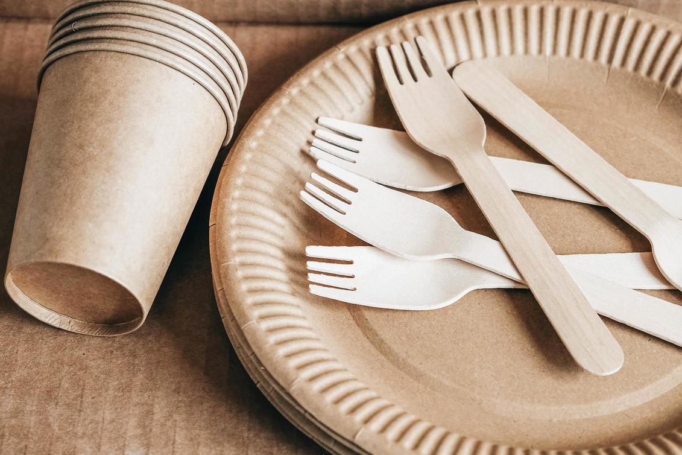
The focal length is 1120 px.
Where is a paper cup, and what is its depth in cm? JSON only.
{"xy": [108, 184], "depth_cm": 36.4}
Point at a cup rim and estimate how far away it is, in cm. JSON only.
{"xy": [161, 5], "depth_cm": 38.1}
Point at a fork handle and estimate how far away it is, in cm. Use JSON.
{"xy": [541, 268], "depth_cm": 38.0}
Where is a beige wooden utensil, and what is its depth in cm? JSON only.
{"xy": [482, 277], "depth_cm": 38.4}
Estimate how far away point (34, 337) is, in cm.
39.9
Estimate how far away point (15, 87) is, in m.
0.47
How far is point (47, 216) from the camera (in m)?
0.36
